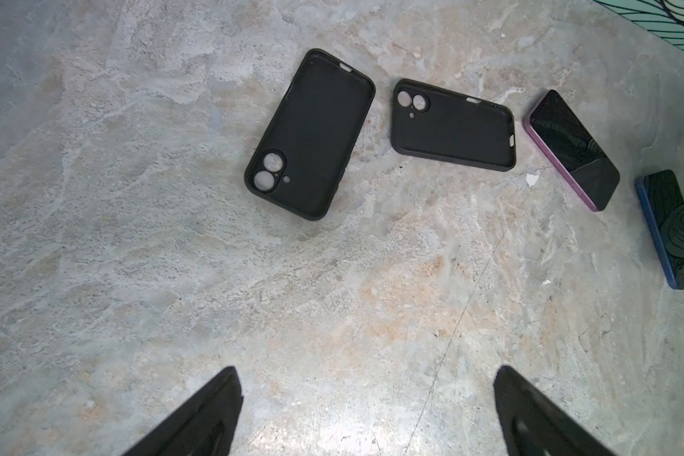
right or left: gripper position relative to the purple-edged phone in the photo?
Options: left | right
left
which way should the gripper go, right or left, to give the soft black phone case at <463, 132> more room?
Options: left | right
left
